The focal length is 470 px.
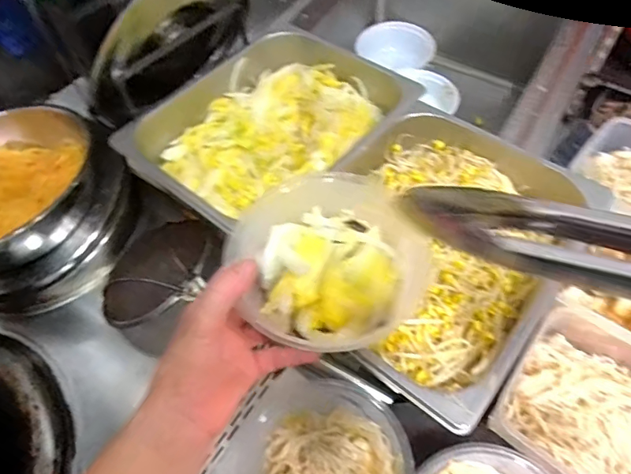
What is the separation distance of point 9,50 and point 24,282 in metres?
0.380

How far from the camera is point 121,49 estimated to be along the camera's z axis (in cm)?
52.2

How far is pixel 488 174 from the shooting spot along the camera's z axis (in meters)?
0.556

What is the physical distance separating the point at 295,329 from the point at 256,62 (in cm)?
47.4

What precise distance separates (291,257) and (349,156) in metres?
0.239

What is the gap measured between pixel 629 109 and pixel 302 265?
1742 millimetres

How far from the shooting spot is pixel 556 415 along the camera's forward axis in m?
0.481

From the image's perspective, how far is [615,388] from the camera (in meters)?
0.478

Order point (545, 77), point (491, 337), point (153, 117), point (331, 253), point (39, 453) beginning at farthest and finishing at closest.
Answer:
point (545, 77)
point (153, 117)
point (39, 453)
point (491, 337)
point (331, 253)

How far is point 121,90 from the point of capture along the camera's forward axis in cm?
57.2

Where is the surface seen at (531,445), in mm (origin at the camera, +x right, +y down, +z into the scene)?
(205, 197, 444)

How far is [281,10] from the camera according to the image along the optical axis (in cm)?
91.1

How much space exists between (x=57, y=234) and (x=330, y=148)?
37.1cm

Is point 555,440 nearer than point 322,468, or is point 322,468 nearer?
point 322,468

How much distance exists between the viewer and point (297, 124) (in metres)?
0.665

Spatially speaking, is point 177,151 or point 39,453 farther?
point 177,151

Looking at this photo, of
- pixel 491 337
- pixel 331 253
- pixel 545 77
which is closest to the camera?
pixel 331 253

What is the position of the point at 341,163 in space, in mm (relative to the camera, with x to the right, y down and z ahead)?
(30, -88, 557)

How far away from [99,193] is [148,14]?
246 millimetres

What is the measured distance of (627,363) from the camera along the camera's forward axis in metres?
0.488

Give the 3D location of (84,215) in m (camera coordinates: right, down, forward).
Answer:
(-0.308, -0.029, 0.626)

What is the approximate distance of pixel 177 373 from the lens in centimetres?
29.3

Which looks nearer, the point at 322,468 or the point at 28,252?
the point at 322,468
